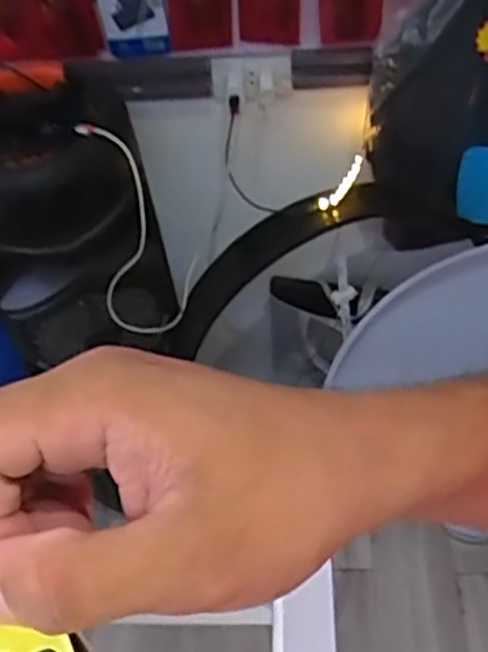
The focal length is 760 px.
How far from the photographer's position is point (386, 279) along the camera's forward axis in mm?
1458

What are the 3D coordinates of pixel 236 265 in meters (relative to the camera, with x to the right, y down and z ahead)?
(-0.010, -0.086, 1.085)

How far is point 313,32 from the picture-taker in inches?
39.31

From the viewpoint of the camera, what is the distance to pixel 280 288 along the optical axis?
143.1cm

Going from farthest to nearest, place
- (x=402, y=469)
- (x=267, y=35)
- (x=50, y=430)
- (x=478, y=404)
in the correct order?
(x=267, y=35) → (x=478, y=404) → (x=402, y=469) → (x=50, y=430)

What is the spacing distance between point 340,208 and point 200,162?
0.221 m

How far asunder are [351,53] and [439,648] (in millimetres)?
1009

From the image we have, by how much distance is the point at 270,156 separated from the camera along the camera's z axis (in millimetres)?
1170

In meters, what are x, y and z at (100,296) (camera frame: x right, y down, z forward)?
(-0.198, -0.041, 1.053)

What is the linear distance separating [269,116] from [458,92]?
0.885 ft

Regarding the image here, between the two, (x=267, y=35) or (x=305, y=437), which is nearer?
(x=305, y=437)

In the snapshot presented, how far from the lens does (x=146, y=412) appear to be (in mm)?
199

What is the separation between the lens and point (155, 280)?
1148mm

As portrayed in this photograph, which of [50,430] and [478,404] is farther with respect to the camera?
[478,404]

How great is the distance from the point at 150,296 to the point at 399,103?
443mm

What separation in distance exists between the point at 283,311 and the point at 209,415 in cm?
123.9

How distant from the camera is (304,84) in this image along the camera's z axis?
3.551ft

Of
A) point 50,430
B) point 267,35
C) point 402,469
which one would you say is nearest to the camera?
point 50,430

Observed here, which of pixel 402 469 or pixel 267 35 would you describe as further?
pixel 267 35

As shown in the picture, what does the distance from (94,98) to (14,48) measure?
0.157 metres

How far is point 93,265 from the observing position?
3.315 ft

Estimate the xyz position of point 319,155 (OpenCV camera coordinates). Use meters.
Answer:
(0.119, -0.267, 1.194)

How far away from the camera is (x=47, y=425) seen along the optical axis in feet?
0.646
